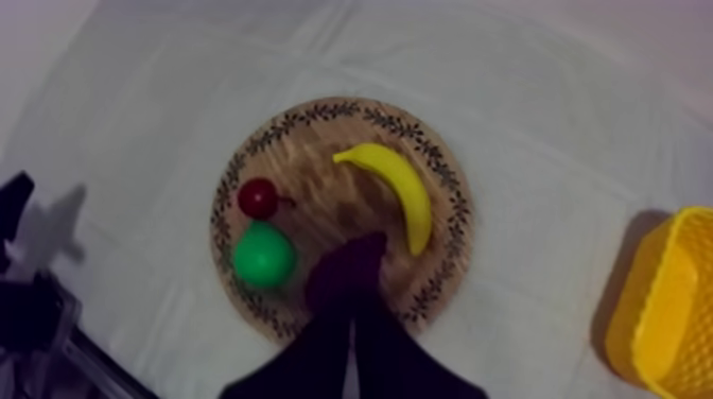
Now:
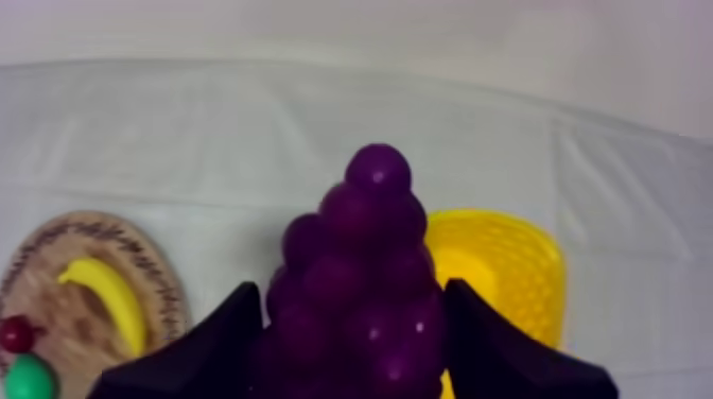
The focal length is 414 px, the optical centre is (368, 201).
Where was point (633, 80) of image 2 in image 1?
out of view
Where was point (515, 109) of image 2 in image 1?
out of view
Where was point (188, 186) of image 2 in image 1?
[492, 116]
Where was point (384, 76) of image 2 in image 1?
[651, 88]
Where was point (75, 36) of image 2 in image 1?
out of view
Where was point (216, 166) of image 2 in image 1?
[521, 108]
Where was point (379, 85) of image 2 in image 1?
[647, 93]
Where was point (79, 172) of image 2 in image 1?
[373, 65]
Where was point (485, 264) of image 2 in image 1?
[695, 262]
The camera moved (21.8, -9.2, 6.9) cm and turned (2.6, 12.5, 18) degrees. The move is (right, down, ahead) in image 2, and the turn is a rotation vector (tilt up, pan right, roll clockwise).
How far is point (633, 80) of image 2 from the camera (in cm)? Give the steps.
Match in image 1: out of view, so can't triangulate
Estimated depth ~ 45.7 cm
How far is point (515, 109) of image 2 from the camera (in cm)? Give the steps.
Match in image 1: out of view, so can't triangulate
Estimated depth ~ 51.6 cm
